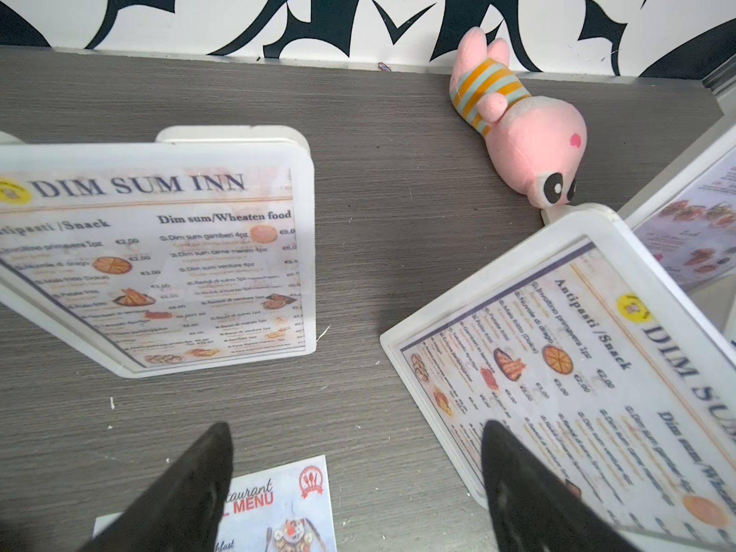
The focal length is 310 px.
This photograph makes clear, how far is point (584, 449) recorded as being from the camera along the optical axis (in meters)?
0.189

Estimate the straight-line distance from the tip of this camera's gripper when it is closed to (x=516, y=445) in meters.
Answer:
0.046

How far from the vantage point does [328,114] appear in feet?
1.262

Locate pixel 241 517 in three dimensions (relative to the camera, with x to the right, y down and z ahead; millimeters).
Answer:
(-104, 183, 251)

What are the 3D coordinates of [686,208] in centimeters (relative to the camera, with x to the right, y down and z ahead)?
(26.5, -5.3, 27.2)

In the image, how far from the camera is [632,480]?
17.6cm

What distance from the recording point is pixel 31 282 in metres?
0.149

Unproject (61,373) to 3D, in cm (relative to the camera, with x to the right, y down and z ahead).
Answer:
(-26.4, 7.8, 25.2)

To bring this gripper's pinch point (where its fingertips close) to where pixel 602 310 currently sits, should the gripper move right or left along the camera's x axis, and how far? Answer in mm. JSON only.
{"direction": "right", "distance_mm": 116}

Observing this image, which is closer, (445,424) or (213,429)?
(213,429)

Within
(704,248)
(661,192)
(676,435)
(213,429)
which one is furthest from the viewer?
(704,248)

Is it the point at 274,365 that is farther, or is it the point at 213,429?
the point at 274,365

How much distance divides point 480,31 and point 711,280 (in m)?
0.361

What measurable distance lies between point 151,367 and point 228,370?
62mm

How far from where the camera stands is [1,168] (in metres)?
0.103

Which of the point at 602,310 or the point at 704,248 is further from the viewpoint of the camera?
the point at 704,248

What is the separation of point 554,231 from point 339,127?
0.304 m

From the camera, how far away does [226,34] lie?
1.255ft

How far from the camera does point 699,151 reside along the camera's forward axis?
232 mm

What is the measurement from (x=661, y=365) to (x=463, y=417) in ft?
0.462

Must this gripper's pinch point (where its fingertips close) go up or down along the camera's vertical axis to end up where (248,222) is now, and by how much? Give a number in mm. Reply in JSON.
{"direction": "up", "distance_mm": 72}

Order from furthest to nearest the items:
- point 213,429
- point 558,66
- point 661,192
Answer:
point 558,66 → point 661,192 → point 213,429

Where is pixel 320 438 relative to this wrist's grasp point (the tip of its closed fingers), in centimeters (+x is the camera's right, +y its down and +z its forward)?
(-3.8, 8.9, 18.3)

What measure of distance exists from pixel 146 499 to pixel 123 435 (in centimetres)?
25.7

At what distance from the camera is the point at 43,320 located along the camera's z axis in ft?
0.564

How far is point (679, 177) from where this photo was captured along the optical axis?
0.247 meters

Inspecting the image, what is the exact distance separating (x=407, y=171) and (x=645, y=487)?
320 millimetres
